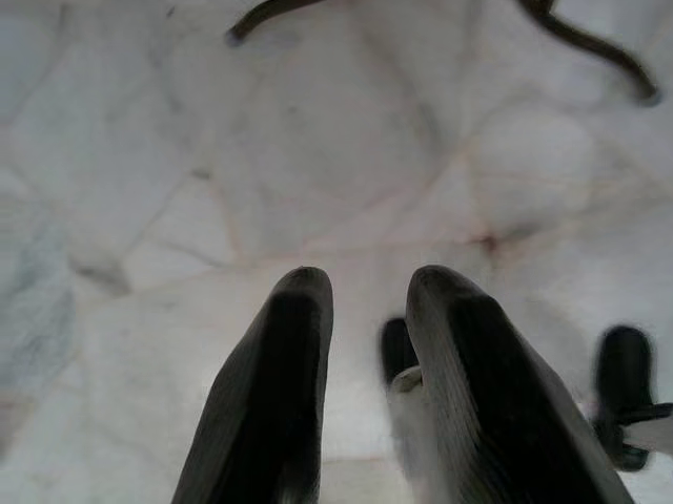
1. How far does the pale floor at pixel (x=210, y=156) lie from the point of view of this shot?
72.2 cm.
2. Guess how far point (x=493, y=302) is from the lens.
7.3 cm.
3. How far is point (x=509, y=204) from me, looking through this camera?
63.3 cm.
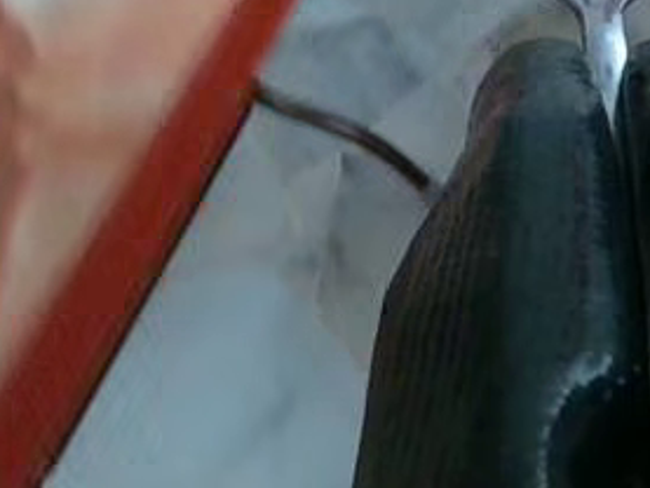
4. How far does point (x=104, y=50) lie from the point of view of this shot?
14.8 cm.
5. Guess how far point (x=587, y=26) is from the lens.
10.1 cm.
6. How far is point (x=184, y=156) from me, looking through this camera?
14.3 cm.
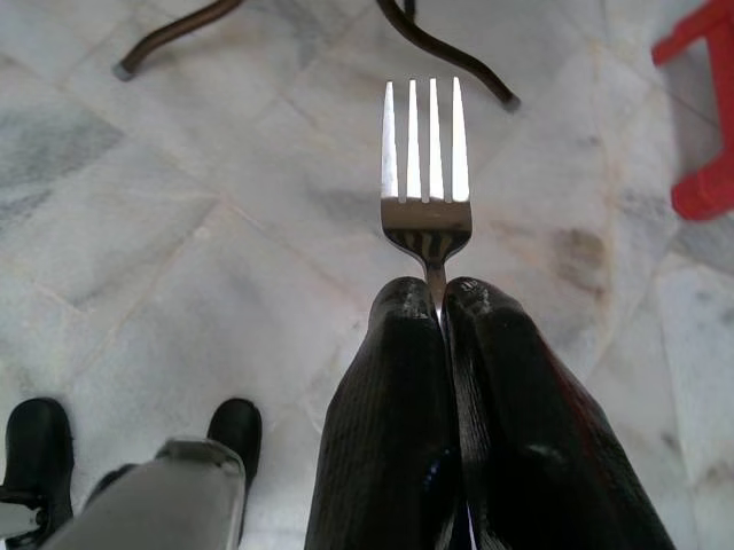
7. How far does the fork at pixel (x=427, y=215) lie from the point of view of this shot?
11.6 cm.
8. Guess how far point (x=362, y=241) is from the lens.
70.0 cm.
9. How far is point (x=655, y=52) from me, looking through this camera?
85.9 cm.
